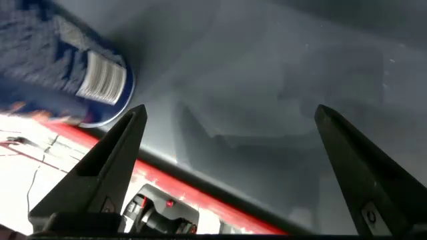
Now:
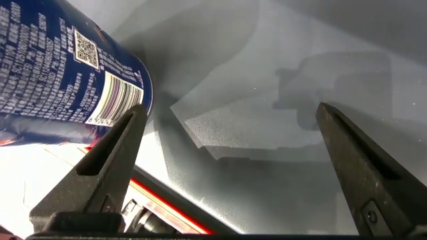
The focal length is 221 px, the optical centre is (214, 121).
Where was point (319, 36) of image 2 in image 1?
[232, 10]
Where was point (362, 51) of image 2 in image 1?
[264, 17]
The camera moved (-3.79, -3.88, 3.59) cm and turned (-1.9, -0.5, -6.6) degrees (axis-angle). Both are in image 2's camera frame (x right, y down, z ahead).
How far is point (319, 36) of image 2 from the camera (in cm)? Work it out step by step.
Match in image 1: (232, 10)
Lens distortion: small
With the camera's turn undone = (232, 10) rotated by (1.9, 0.5, 6.6) degrees = (248, 4)
Disparity in x = 248 - 319 = -71 px
Pixels from centre = 248 - 214 = 34 px
Depth = (focal length * move right - pixels from centre * move ahead) / disparity = (221 * (-3.79) - 34 * 3.59) / (-71) = (-837.59 - 122.06) / (-71) = -959.65 / (-71) = 13.5 cm
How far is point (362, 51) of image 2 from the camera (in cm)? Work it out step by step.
Match in image 1: (264, 17)
Lens distortion: small
With the camera's turn undone = (264, 17) rotated by (1.9, 0.5, 6.6) degrees = (279, 14)
Disparity in x = 279 - 362 = -83 px
Pixels from centre = 279 - 214 = 65 px
Depth = (focal length * move right - pixels from centre * move ahead) / disparity = (221 * (-3.79) - 65 * 3.59) / (-83) = (-837.59 - 233.35) / (-83) = -1070.94 / (-83) = 12.9 cm
